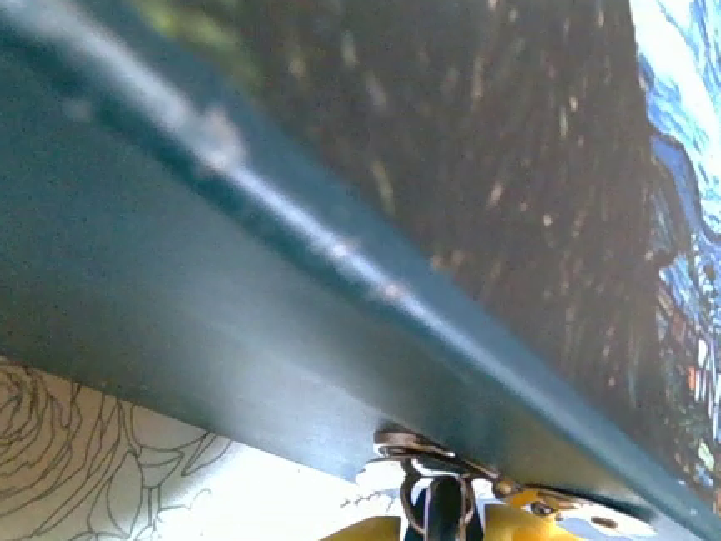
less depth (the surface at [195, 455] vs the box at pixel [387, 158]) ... the box at pixel [387, 158]
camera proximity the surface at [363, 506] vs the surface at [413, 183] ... the surface at [413, 183]
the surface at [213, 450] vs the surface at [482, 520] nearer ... the surface at [482, 520]
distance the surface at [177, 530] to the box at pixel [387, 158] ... 90 mm
